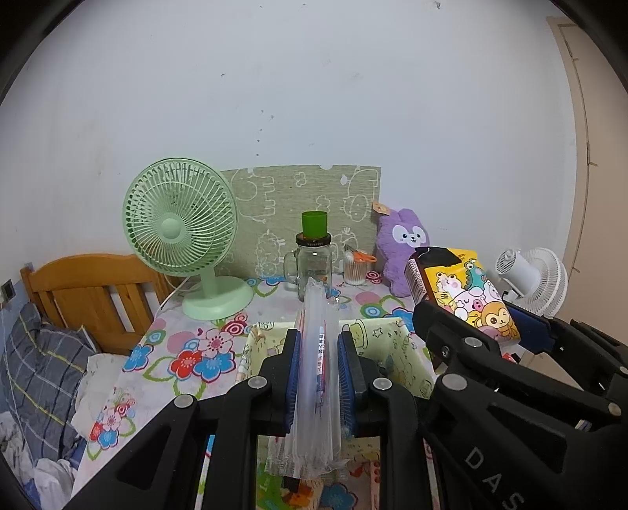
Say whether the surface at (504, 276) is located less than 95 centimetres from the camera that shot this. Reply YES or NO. YES
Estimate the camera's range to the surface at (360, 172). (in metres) 0.549 metres
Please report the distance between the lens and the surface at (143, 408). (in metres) 0.247 metres
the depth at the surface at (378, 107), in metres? 0.477 metres
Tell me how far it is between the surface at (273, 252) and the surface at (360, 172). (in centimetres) 29.9 centimetres
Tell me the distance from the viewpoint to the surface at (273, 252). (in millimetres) 613 millimetres
